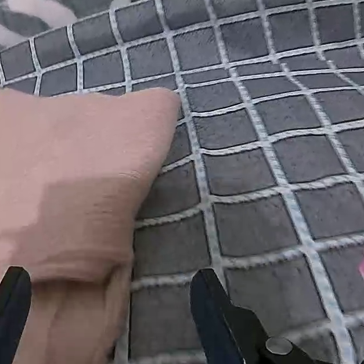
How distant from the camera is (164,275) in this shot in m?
0.15

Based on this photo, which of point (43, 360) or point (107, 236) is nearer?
point (43, 360)

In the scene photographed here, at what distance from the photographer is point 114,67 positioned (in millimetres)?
300

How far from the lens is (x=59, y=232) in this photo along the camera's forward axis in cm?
14.8

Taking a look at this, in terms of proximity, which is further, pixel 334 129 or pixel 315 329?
pixel 334 129

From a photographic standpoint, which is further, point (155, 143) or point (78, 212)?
point (155, 143)

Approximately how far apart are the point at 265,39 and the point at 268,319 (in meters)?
0.23

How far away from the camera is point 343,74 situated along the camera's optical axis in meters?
0.26

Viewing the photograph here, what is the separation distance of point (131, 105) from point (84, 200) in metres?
0.07

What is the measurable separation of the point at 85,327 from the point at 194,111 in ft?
0.52

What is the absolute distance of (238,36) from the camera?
0.934 feet

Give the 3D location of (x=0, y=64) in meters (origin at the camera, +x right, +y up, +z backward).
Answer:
(-0.178, 0.121, -0.313)

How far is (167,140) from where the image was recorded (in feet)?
0.66

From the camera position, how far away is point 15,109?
0.875 feet

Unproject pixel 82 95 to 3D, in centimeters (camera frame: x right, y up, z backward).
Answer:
(-7.8, 7.0, -27.4)

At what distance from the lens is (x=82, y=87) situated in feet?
0.96

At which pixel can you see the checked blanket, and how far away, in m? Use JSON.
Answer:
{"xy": [335, 150], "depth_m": 0.195}

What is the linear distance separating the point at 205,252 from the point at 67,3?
0.29 m
